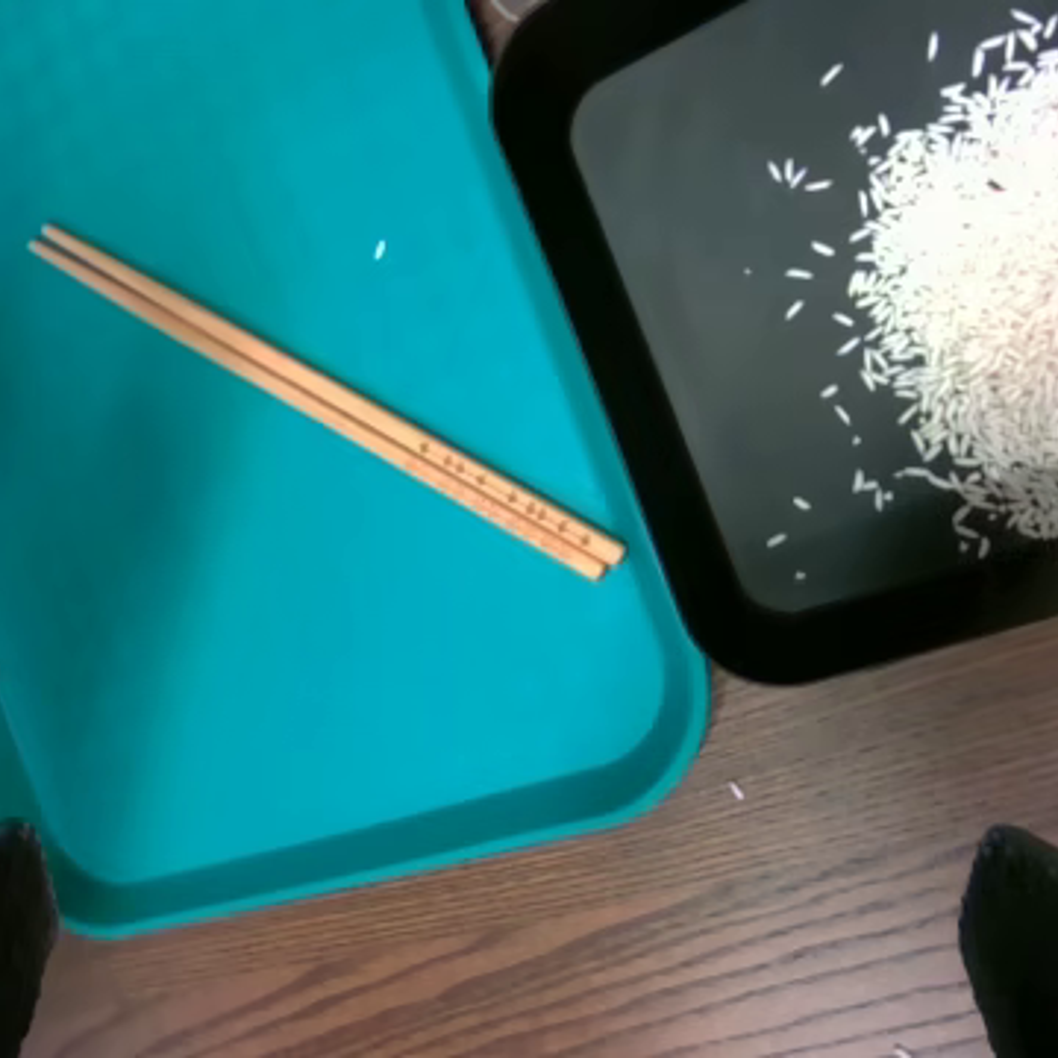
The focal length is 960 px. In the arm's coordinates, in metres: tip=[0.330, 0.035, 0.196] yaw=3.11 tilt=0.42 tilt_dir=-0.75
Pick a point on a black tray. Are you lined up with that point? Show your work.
Black tray: pixel (665, 133)
Spot straight below the gripper: (723, 543)
Gap right in the image ~ -0.021 m
Gap up in the image ~ 0.117 m
Image right, in the arm's axes = (cos(yaw), sin(yaw)) = (cos(3.11), sin(3.11)) = (-1.000, 0.032)
Image up, in the arm's axes = (-sin(yaw), cos(yaw)) = (-0.032, -1.000)
Move = gap right * image right + gap up * image up = -0.021 * (-1.000, 0.032) + 0.117 * (-0.032, -1.000) = (0.017, -0.118) m
Goal = tip + move = (0.330, 0.035) + (0.017, -0.118) = (0.347, -0.083) m
Length of the move = sqrt(0.017**2 + (-0.118)**2) = 0.119 m
Lined up (within 0.02 m)? 0.119 >= 0.02, so no
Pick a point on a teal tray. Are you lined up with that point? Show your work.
Teal tray: pixel (318, 700)
Spot straight below the gripper: (723, 543)
Gap right in the image ~ -0.139 m
Gap up in the image ~ -0.066 m
Image right, in the arm's axes = (cos(yaw), sin(yaw)) = (cos(3.11), sin(3.11)) = (-1.000, 0.032)
Image up, in the arm's axes = (-sin(yaw), cos(yaw)) = (-0.032, -1.000)
Move = gap right * image right + gap up * image up = -0.139 * (-1.000, 0.032) + (-0.066) * (-0.032, -1.000) = (0.141, 0.062) m
Goal = tip + move = (0.330, 0.035) + (0.141, 0.062) = (0.471, 0.097) m
Length of the move = sqrt(0.141**2 + 0.062**2) = 0.154 m
Lined up (within 0.02 m)? 0.154 >= 0.02, so no
